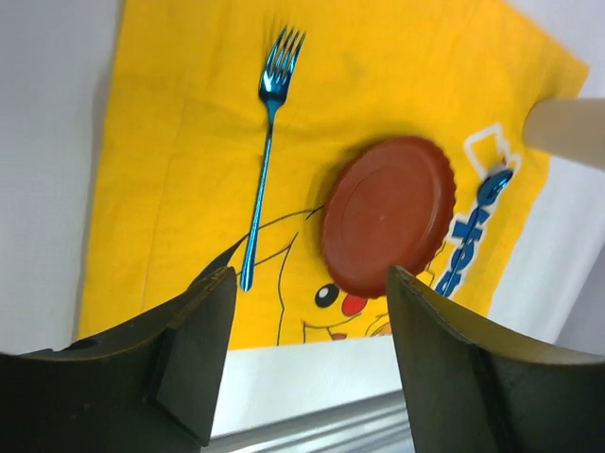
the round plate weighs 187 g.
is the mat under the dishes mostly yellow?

yes, the mat is mostly yellow.

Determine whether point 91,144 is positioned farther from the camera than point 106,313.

No.

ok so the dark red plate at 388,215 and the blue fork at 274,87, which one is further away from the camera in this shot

The dark red plate.

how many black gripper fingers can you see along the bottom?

there are two black gripper fingers.

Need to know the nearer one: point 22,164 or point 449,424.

Point 449,424.

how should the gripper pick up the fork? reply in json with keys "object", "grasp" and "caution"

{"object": "fork", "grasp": "close the fingers across the thin handle near its middle", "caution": "avoid pressing on the tines"}

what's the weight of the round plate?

187 g

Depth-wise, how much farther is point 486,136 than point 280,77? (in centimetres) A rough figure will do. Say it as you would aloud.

Fifteen centimetres.

